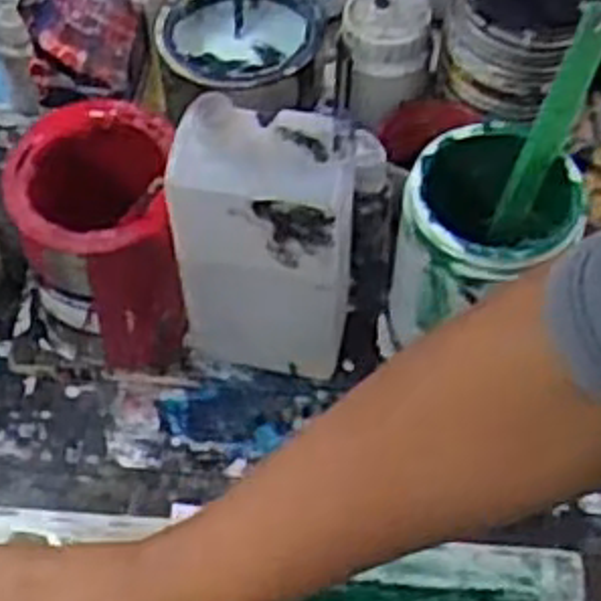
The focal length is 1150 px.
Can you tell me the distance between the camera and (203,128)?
0.585 metres

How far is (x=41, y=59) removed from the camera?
71.6 centimetres

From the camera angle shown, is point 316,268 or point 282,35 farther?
point 282,35

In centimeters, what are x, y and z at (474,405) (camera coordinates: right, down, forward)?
(7.0, 4.2, 47.3)

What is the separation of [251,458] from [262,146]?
0.243 meters

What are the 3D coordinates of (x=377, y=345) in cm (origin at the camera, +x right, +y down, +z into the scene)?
(5.1, 2.9, 77.2)

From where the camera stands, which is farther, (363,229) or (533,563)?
(363,229)

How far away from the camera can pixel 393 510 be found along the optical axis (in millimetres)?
484

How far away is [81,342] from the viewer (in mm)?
758

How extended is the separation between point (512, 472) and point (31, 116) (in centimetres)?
55.7

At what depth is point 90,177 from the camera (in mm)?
692

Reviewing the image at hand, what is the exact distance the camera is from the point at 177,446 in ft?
2.449

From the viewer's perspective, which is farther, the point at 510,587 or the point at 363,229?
the point at 363,229

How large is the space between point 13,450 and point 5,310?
0.340 feet

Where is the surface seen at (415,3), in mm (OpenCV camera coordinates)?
(81, -208, 800)

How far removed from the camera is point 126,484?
2.404 feet

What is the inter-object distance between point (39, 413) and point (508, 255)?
0.324 metres

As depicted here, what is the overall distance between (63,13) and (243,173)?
223 mm

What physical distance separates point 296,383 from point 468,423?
0.294 meters

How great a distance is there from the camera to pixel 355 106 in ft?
2.698

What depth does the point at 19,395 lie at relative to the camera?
2.493ft
